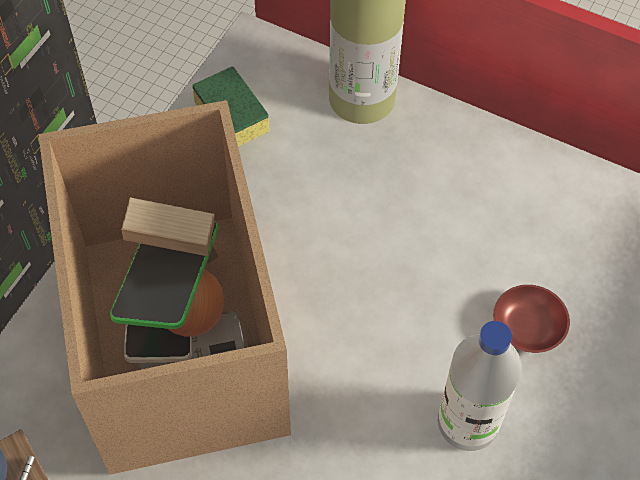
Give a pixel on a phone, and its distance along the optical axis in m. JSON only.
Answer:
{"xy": [159, 286], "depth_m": 1.148}

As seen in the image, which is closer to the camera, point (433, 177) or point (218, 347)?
point (218, 347)

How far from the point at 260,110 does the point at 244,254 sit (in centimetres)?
24.0

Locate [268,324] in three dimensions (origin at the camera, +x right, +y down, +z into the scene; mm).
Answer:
(-49, 81, 1071)

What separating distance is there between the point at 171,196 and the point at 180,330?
7.66 inches

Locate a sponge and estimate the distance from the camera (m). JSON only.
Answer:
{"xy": [239, 103], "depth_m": 1.417}

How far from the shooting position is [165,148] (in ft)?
3.998

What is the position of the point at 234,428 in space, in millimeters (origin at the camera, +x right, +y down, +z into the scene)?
(-90, 198, 1174)

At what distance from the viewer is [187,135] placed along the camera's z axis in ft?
3.963

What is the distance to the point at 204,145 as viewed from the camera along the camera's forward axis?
1.230m

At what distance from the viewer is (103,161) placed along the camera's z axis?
1.213 metres

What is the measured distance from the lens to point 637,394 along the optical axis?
125.5cm

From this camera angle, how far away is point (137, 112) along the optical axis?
7.627ft

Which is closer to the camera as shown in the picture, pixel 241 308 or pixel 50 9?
pixel 241 308

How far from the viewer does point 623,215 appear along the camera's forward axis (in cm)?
137.7

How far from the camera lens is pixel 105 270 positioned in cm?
133.0

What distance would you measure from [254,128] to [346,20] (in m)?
0.202

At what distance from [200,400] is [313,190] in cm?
38.8

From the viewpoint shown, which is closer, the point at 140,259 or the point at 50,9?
the point at 140,259
